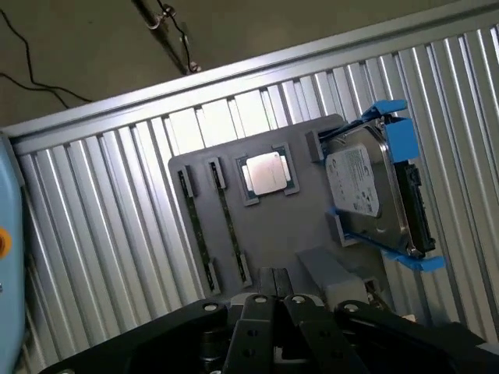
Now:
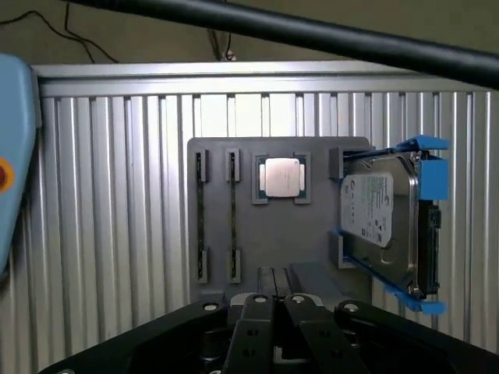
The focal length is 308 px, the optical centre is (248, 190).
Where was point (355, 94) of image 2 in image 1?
[316, 75]
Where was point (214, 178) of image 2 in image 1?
[202, 191]
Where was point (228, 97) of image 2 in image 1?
[196, 110]
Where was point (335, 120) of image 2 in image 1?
[304, 104]
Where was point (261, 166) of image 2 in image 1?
[243, 167]
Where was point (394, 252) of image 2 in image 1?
[385, 218]
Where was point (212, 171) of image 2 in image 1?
[198, 185]
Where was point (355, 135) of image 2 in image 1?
[327, 114]
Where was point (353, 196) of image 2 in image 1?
[338, 174]
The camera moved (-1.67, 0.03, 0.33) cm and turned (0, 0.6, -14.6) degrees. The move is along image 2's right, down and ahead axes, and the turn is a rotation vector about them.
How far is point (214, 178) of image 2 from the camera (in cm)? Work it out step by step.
Match in image 1: (202, 191)
Lens distortion: small
With the camera's turn undone = (202, 191) rotated by (0, -0.6, 14.6) degrees = (200, 179)
Parallax in x = 200 - 214 = -14 px
Pixels from centre = 200 - 248 = -48 px
Depth = (focal length * move right - pixels from centre * move ahead) / parallax = (308 * (-1.67) - (-48) * 0.33) / (-14) = (-514.36 - (-15.84)) / (-14) = -498.52 / (-14) = 35.6 cm
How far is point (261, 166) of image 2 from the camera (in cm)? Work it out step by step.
Match in image 1: (243, 167)
Lens distortion: small
With the camera's turn undone = (243, 167) rotated by (0, -0.6, 14.6) degrees = (246, 166)
Parallax in x = 246 - 261 = -15 px
Pixels from centre = 246 - 248 = -2 px
Depth = (focal length * move right - pixels from centre * move ahead) / parallax = (308 * (-1.67) - (-2) * 0.33) / (-15) = (-514.36 - (-0.66)) / (-15) = -513.7 / (-15) = 34.2 cm
